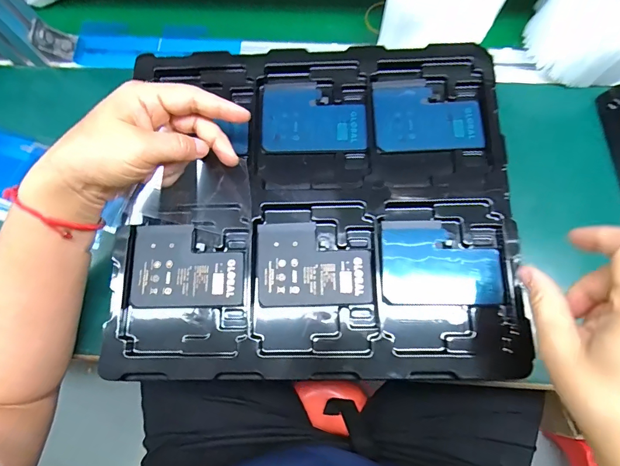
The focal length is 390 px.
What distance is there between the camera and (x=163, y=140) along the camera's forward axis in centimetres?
27.4

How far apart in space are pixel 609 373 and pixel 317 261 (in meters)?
0.19

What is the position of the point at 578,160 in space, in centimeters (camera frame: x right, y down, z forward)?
(26.3, -7.1, 38.9)

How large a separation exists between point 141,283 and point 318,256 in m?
0.14

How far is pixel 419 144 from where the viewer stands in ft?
1.10

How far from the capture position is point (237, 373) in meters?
0.29

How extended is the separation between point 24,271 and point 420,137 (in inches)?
12.77

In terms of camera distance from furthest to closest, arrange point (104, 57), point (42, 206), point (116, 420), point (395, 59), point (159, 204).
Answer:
point (116, 420) → point (104, 57) → point (395, 59) → point (159, 204) → point (42, 206)

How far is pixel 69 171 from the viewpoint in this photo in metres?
0.26

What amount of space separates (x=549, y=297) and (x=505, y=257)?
0.07 m

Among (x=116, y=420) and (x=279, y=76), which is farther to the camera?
(x=116, y=420)

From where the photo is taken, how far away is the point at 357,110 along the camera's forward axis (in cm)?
34.3

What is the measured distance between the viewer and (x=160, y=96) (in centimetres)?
27.3

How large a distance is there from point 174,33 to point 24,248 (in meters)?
0.29

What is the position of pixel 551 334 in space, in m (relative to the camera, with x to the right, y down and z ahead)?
(0.141, 0.059, 0.231)

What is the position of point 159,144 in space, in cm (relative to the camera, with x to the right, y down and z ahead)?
(-10.4, -6.1, 26.9)

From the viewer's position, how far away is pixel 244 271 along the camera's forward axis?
31.3 cm

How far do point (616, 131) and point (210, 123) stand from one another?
38.1 centimetres

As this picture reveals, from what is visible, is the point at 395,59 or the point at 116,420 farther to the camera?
the point at 116,420

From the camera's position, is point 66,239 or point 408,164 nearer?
point 66,239

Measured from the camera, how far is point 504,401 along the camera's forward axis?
19.18 inches

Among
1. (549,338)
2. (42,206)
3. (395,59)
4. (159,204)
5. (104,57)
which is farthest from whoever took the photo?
(104,57)

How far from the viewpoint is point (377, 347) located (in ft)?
0.95
